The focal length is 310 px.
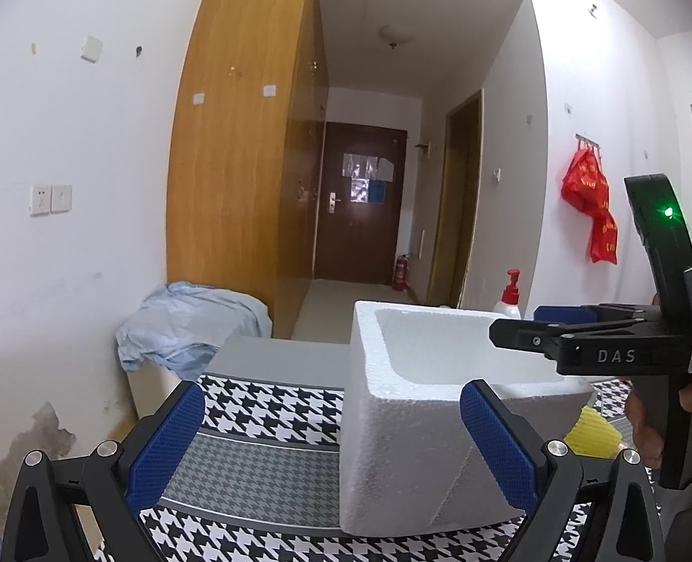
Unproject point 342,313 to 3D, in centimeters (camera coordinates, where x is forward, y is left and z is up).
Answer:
(292.2, 2.8, -30.9)

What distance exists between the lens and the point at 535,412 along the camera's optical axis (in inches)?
6.49

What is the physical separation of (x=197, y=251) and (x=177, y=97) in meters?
0.825

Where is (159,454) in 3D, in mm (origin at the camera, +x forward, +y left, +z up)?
(67, 54, -50)

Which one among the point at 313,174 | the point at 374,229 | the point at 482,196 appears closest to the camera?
the point at 482,196

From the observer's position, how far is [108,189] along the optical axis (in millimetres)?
864

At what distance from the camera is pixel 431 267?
3.001 metres

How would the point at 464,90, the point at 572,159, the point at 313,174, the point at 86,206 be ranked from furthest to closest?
the point at 313,174 → the point at 464,90 → the point at 572,159 → the point at 86,206

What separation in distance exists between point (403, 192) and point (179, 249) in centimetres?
306.7

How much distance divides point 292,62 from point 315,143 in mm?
1589

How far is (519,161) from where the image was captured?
1.488 meters

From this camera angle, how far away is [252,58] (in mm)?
1165

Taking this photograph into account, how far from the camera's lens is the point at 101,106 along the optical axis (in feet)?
2.301

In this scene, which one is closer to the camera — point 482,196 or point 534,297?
point 534,297

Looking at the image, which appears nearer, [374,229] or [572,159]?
[572,159]

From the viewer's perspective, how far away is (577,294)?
4.538ft

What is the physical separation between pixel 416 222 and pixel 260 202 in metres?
2.648

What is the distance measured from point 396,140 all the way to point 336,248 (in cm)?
163.1

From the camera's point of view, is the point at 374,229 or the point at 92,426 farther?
the point at 374,229

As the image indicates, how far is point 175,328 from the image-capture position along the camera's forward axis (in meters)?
1.060

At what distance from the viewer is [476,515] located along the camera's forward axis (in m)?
0.194

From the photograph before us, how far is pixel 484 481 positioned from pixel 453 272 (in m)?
2.875

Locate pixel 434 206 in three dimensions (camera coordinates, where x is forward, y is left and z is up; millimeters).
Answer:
(3015, -911, 761)
